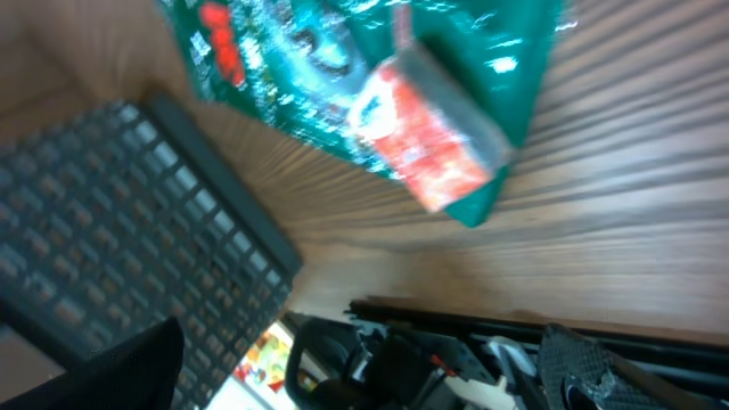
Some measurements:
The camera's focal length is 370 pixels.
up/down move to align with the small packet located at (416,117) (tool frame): up: 3.7 cm
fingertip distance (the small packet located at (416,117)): 10.9 cm
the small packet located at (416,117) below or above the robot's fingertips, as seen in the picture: above
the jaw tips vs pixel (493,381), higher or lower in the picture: higher
